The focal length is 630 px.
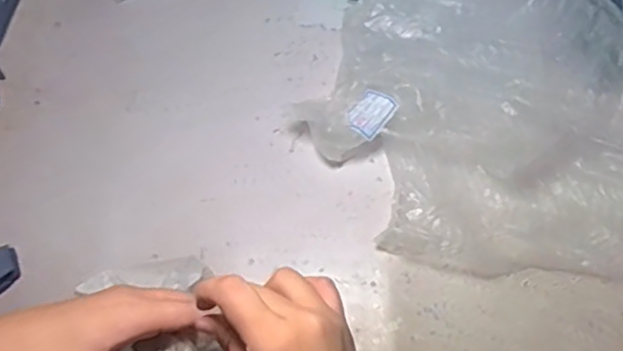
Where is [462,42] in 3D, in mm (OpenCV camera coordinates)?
(157, -139, 644)

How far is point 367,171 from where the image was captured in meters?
0.70

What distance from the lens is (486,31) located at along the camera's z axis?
0.64m

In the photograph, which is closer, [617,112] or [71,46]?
[617,112]

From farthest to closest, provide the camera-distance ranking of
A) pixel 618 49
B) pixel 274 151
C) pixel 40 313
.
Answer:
pixel 274 151
pixel 618 49
pixel 40 313

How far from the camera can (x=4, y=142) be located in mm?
754

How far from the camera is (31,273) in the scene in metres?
0.67

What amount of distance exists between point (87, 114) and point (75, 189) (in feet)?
0.31

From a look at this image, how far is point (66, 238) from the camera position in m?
0.69

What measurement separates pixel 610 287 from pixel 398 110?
290 millimetres

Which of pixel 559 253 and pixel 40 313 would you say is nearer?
pixel 40 313

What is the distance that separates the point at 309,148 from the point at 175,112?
165 millimetres

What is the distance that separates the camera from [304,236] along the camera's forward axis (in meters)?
0.67

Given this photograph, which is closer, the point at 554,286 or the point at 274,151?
the point at 554,286

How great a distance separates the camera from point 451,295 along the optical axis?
2.086ft

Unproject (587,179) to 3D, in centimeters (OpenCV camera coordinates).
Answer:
(29.9, 0.4, 65.5)

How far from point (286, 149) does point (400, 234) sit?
0.18 m

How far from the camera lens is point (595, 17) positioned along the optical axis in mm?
632

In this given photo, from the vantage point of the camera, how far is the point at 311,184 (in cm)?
69.7

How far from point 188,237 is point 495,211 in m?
0.33

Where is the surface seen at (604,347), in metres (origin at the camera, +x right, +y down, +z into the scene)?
(0.296, 0.174, 0.606)

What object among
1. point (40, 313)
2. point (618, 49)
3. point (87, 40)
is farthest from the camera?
point (87, 40)

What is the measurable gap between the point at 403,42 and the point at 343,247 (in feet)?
0.73
